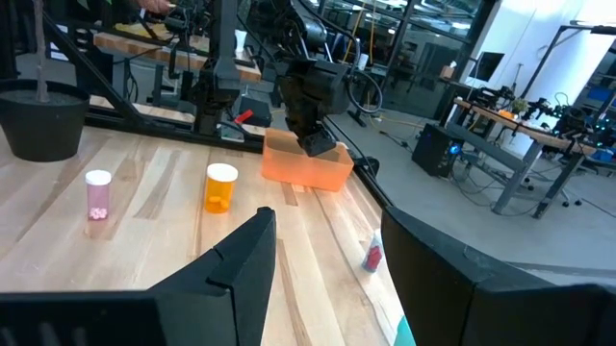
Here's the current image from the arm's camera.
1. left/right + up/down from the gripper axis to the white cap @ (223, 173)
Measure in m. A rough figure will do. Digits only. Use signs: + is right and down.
-0.13, 0.11
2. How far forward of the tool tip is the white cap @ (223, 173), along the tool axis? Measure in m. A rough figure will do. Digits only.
0.34
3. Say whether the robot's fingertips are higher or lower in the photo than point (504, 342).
higher
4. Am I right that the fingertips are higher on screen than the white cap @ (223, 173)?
no
